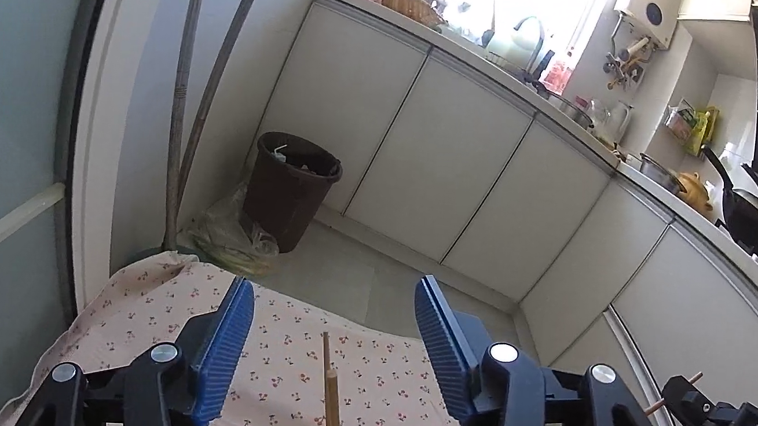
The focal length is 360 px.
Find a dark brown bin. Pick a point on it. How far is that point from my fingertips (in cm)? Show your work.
Where the fingertips would meet: pixel (335, 288), depth ≈ 13.1 cm
Dark brown bin: pixel (286, 193), depth ≈ 95.1 cm
Ahead = object depth − fingertip depth = 95.1 − 13.1 = 82.0 cm
Right of the fingertips ≈ -13.3 cm
Down from the fingertips ≈ -4.2 cm
Total distance = √(ahead² + right² + down²) = √(82.0² + (-13.3)² + (-4.2)²) = 83.2 cm
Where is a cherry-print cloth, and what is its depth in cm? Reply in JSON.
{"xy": [270, 422], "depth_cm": 35.6}
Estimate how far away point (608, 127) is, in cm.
126.2
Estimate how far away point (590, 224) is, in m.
1.04
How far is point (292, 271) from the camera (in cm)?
103.4
